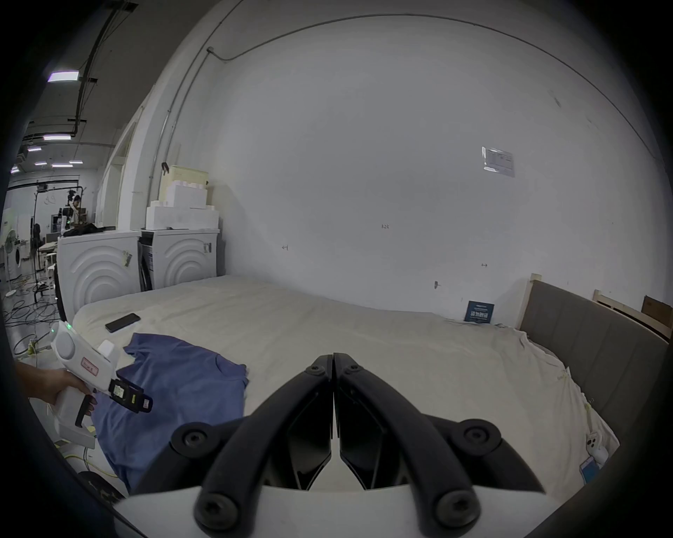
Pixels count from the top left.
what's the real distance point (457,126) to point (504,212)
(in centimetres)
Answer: 58.1 cm
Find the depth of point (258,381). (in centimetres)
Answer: 42.9 cm
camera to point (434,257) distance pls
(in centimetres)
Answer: 102.4 cm
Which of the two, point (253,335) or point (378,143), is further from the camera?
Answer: point (378,143)
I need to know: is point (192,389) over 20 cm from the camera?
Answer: yes
